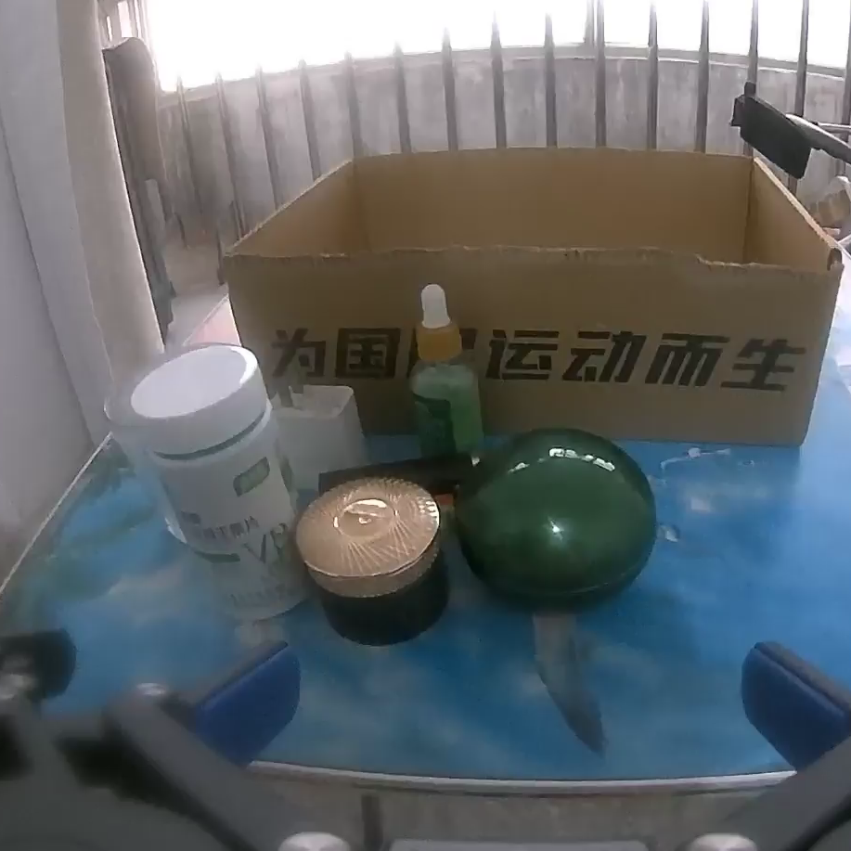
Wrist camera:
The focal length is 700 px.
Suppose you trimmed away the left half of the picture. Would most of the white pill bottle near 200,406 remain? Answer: no
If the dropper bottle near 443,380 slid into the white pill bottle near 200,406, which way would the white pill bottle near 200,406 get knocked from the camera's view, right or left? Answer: left
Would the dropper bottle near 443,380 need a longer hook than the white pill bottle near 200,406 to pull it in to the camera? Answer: yes
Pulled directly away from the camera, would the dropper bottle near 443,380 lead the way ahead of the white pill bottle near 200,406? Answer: yes
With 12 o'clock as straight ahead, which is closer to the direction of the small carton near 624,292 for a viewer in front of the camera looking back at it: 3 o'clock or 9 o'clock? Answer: 9 o'clock
